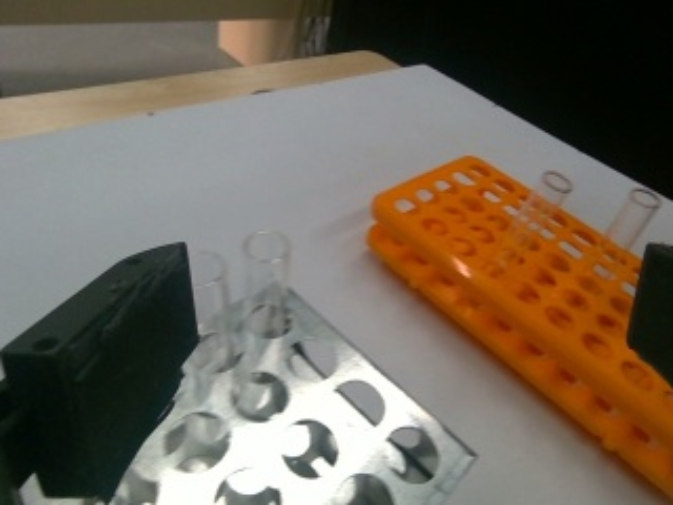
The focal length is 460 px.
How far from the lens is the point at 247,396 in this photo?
0.15 meters

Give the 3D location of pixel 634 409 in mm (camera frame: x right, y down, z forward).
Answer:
(144, 76, 211)

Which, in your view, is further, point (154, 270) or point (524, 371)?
point (524, 371)

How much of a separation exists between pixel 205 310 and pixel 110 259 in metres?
0.17

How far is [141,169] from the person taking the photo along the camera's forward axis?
1.155 ft

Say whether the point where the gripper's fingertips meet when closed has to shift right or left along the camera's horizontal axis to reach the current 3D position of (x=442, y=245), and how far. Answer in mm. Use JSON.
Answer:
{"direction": "right", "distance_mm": 47}

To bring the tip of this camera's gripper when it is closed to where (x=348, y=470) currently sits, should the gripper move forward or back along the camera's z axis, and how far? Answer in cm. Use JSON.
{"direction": "forward", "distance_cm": 2.9}

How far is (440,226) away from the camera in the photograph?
290mm

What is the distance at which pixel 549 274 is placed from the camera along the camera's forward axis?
0.884 ft

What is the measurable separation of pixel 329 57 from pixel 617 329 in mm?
533

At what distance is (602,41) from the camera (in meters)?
0.98

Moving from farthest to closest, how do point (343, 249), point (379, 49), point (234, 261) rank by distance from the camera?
point (379, 49)
point (343, 249)
point (234, 261)

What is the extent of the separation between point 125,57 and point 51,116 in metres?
1.85

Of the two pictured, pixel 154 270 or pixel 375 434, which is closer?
pixel 154 270

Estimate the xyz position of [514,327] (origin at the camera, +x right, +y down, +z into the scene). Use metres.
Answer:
(0.098, 0.041, 0.245)

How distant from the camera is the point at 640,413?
0.686 feet

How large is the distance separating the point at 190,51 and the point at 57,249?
2.17 meters

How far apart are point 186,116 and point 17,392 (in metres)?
0.40

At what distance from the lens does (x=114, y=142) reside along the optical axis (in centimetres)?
37.1

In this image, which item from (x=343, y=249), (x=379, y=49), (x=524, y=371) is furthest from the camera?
(x=379, y=49)

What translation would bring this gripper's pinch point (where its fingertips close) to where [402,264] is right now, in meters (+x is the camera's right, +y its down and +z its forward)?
(0.027, 0.005, 0.182)

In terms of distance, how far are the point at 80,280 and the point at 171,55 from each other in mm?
2125

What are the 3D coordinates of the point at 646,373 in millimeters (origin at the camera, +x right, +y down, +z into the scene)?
(160, 62, 224)

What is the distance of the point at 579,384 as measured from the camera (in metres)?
0.24

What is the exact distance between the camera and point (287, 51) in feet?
6.08

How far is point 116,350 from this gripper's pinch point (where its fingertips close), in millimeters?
66

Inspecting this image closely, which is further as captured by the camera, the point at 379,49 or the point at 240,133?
the point at 379,49
